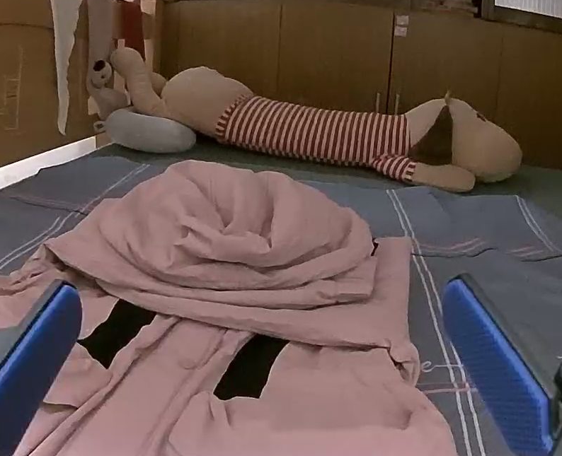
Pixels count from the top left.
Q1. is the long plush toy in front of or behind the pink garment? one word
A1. behind

Q2. Determine whether the large pink garment at (241, 377) is positioned at a distance of less than 0.68m from the camera.
A2. Yes

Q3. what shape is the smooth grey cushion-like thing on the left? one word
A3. oval

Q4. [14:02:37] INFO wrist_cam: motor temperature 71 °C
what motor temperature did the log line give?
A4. the log gave a motor temperature of 71 °C.

Q5. Give me the direct distance from the red-striped shirt at (326, 129) to the large pink garment at (241, 377). Use m. A rough figure will do.
A5. 0.88

Q6. Give the depth of the red-striped shirt at (326, 129) relative to the camera. Use m. A rough figure will do.
A6. 1.15

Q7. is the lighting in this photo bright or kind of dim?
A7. it's kind of dim, with muted colours.

Q8. Depth estimate for the spot at pixel (238, 249), please. Use m. A rough figure will do.
A8. 0.46

